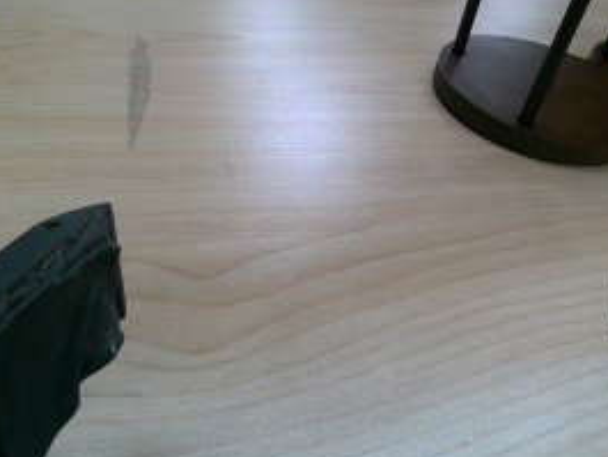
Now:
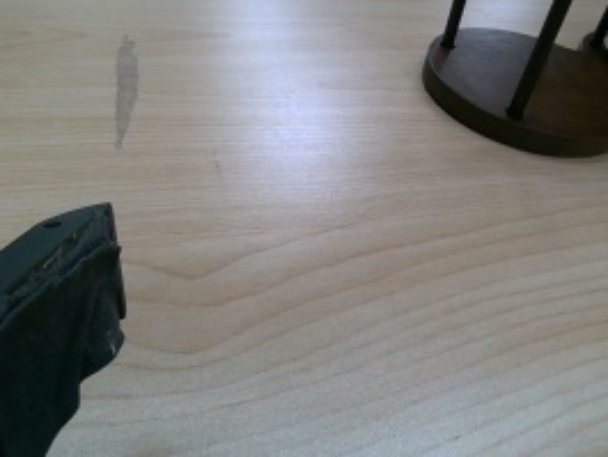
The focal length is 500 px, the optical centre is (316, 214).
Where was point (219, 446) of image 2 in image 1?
[228, 447]
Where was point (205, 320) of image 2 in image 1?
[215, 320]
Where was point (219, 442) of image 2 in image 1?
[228, 442]
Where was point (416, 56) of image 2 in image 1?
[427, 61]
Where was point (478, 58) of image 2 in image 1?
[489, 65]
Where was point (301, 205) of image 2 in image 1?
[312, 208]
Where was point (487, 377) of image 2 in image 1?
[496, 384]
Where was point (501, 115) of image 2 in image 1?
[511, 123]
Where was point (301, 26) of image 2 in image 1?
[313, 30]
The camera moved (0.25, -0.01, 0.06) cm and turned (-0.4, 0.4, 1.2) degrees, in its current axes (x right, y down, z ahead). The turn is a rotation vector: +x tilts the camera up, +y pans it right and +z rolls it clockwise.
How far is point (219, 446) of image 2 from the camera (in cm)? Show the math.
In image 1: (228, 447)
Lens distortion: small
With the camera's turn undone = (228, 447) rotated by (0.4, -0.4, -1.2) degrees = (230, 445)
Parallax in x = 230 − 219 = 11 px
Pixels from centre = 230 − 316 = -86 px
Depth = (focal length × move right − pixels from centre × move ahead) / parallax = (500 × 0.25 − (-86) × 0.06) / 11 = (125 − (-5.16)) / 11 = 130.16 / 11 = 11.8 cm
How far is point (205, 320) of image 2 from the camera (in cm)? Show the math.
In image 1: (215, 320)
Lens distortion: small
With the camera's turn undone = (215, 320) rotated by (0.4, -0.4, -1.2) degrees = (214, 319)
Parallax in x = 214 − 205 = 9 px, too small to triangulate
Estimated depth ≈ 14.1 cm
